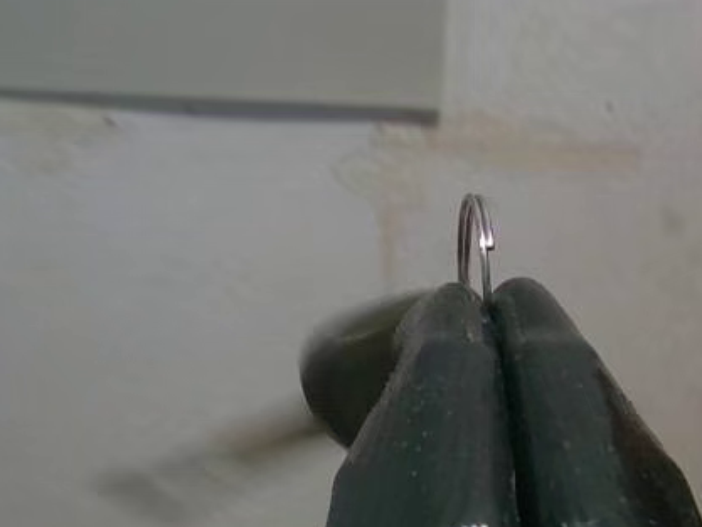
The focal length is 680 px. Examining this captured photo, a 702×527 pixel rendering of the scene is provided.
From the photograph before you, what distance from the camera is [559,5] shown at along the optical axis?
35.5 centimetres

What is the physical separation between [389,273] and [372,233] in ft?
0.10

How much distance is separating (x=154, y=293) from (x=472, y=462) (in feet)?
1.47

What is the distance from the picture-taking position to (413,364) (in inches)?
2.84

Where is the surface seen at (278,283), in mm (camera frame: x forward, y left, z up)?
(461, 47, -14)

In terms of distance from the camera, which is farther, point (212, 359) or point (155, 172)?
point (212, 359)

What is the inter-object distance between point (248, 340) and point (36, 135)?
0.19m

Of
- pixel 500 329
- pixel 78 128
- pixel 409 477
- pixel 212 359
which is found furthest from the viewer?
pixel 212 359

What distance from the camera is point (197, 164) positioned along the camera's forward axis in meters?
0.43

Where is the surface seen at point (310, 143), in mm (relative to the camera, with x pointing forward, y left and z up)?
(414, 23, 71)

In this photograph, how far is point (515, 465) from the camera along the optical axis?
0.206 ft

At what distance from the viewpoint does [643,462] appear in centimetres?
6.1

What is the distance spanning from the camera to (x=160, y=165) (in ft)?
1.44

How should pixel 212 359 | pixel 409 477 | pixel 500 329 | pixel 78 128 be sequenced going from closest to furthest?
pixel 409 477, pixel 500 329, pixel 78 128, pixel 212 359

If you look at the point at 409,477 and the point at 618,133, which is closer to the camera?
the point at 409,477

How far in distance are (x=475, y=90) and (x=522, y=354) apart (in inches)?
13.03

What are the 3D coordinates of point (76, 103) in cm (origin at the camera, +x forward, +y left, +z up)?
(43.0, 16.4, 9.6)

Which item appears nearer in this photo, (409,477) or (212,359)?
(409,477)

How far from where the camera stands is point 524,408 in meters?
0.07

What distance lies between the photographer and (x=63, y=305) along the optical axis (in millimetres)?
503

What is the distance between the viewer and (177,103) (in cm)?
41.8

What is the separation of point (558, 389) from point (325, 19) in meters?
0.35
